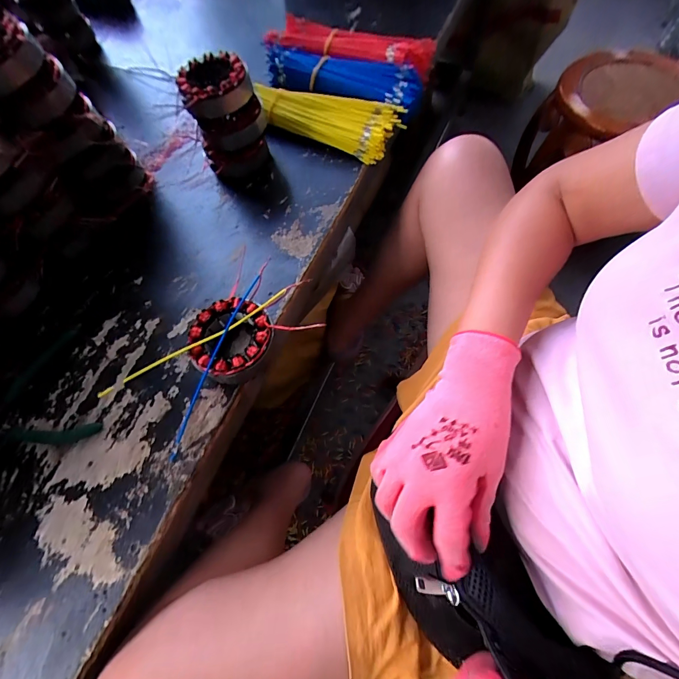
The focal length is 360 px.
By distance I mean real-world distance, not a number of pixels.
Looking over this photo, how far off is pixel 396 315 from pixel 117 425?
0.75 m

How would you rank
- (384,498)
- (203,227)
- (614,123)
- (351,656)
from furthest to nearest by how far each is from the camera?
(614,123) → (203,227) → (351,656) → (384,498)

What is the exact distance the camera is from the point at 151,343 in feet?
1.35

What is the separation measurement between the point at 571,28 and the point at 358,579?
1.79 m

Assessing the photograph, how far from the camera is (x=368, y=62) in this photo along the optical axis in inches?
21.06

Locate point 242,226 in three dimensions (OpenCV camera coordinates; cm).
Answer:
(-12.8, -14.9, 47.3)

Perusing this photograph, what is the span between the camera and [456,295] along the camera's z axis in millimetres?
514

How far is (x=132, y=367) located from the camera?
39.8 centimetres

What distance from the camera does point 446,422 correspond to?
0.835 ft

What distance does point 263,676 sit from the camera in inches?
11.31

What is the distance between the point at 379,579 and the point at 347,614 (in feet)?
0.14

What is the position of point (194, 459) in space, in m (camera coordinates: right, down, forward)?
(-0.140, 0.115, 0.347)

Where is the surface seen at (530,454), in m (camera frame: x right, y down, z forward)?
(0.143, 0.086, 0.269)

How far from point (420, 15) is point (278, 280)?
0.49 m

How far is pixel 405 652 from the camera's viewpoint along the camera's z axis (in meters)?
0.32

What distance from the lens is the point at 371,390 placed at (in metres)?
0.93

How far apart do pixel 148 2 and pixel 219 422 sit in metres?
0.89

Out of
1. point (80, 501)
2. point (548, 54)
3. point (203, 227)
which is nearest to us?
point (80, 501)

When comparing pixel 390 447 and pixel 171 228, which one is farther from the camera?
pixel 171 228

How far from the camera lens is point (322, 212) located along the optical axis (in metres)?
0.47

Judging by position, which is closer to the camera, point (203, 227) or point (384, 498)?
point (384, 498)

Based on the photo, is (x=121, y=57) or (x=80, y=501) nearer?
(x=80, y=501)

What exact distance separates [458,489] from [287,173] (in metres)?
0.45
